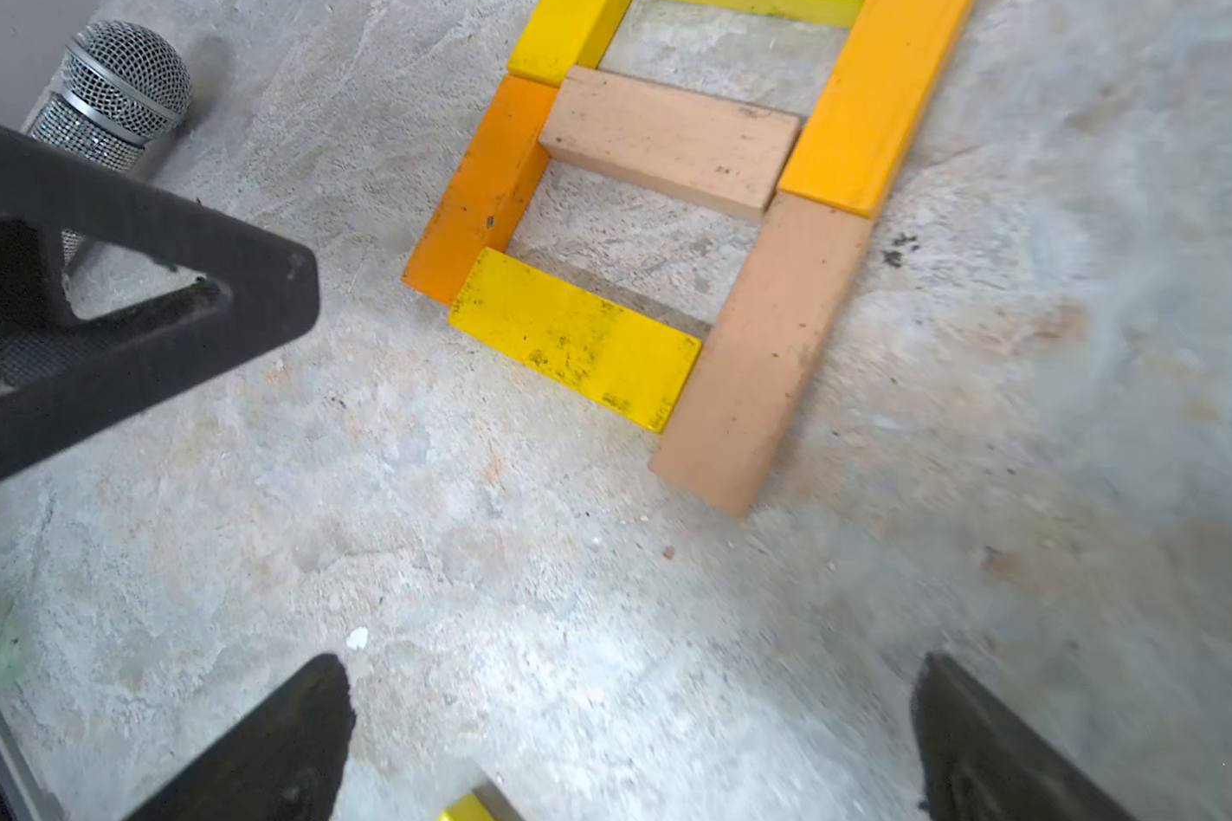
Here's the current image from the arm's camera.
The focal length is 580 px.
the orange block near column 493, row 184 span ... 9.0 cm
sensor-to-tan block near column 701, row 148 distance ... 19.8 cm
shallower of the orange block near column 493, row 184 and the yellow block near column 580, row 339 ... the yellow block
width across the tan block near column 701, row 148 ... 3.4 cm
